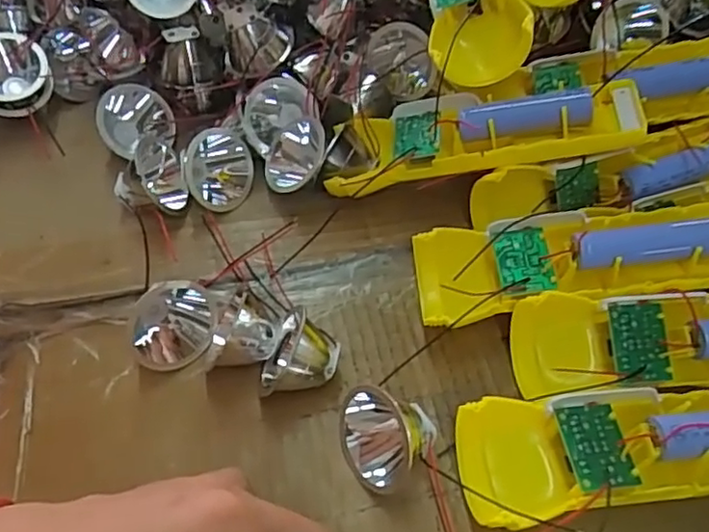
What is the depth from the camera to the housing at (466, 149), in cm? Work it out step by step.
Edges: (328, 178), (646, 119)
True size parallel to the image plane ≈ 16.2 cm
Size in pixels = √((646 − 328)² + (178 − 119)²) = 323 px
Focal length ≈ 640 px
Depth = focal length × true size ÷ size in pixels = 640 × 16.2 ÷ 323 = 32.1 cm
